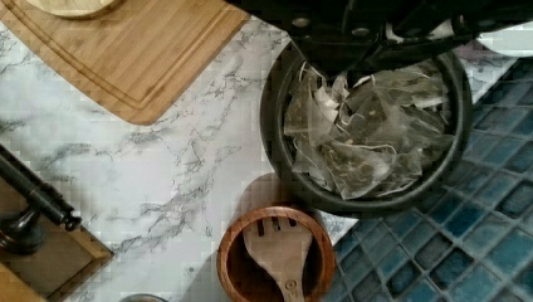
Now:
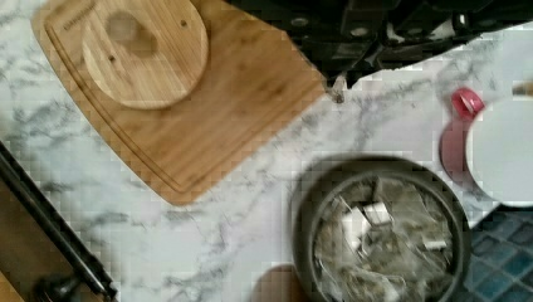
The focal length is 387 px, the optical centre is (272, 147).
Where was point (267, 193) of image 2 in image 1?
[238, 98]
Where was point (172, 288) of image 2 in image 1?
[152, 215]
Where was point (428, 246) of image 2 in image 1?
[419, 105]
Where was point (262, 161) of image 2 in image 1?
[228, 63]
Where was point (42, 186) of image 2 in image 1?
out of view
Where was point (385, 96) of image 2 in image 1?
out of view
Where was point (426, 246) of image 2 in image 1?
[417, 105]
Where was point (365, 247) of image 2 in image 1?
[343, 117]
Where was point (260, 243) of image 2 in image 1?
[240, 155]
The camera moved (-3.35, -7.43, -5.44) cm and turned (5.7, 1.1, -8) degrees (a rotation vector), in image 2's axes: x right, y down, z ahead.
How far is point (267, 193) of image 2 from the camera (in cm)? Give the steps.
Match in image 1: (238, 98)
Lens distortion: small
Without the rotation = (238, 98) rotated by (-5.7, -1.1, 8) degrees = (235, 132)
Shift in y = 132 - 193 = -61 px
Pixels from centre = 132 - 147 = -15 px
Depth = (focal length · move down - pixels from centre · move ahead) / shift = (387 · (-7.43) - (-15) · (-5.44)) / (-61) = (-2875.41 - 81.6) / (-61) = -2957.01 / (-61) = 48.5 cm
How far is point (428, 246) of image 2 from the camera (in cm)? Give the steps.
Match in image 1: (419, 105)
Lens distortion: small
Without the rotation = (419, 105) rotated by (-5.7, -1.1, 8) degrees = (412, 164)
Shift in y = 164 - 246 = -82 px
Pixels from centre = 164 - 147 = 17 px
Depth = (focal length · move down - pixels from centre · move ahead) / shift = (387 · (-7.43) - 17 · (-5.44)) / (-82) = (-2875.41 - (-92.48)) / (-82) = -2782.93 / (-82) = 33.9 cm
